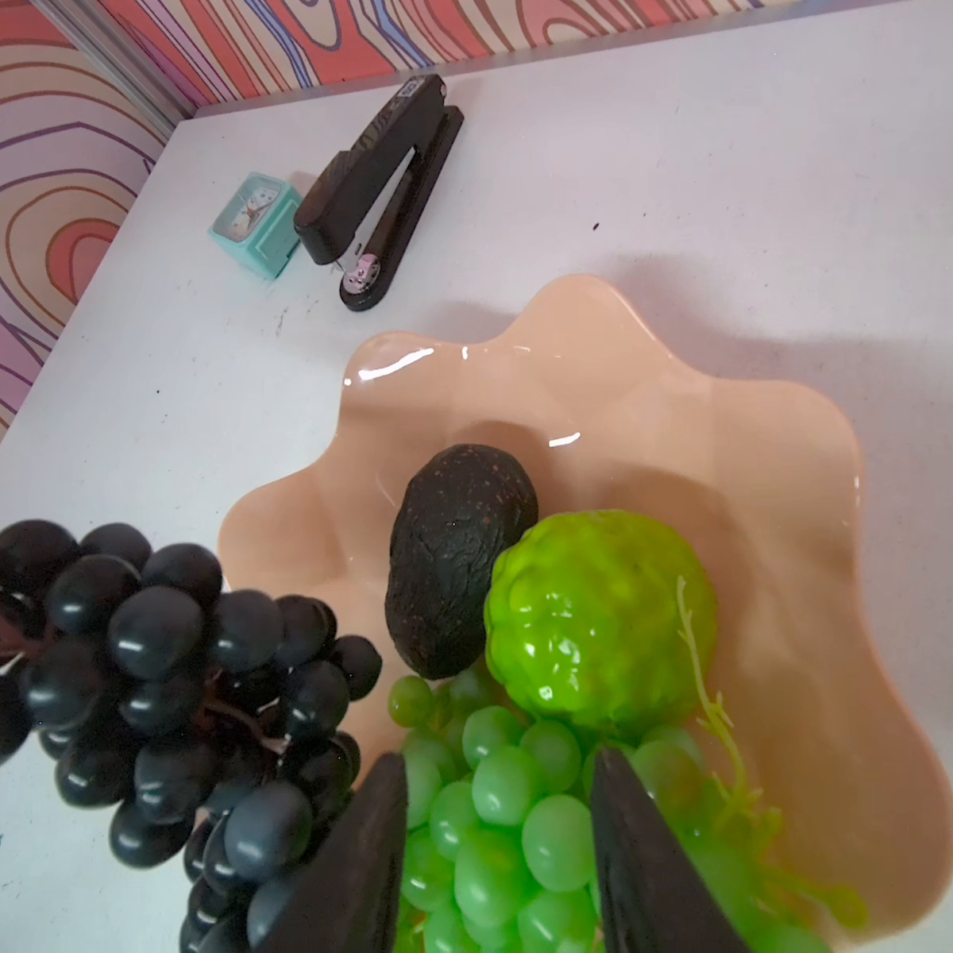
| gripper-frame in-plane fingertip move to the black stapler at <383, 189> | left 7 cm; up 9 cm |
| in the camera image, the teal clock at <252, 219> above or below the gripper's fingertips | above |
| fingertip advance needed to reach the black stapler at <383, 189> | 34 cm |
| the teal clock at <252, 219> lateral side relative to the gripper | left |
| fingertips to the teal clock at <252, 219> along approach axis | 37 cm |
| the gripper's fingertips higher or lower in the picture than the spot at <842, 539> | lower |
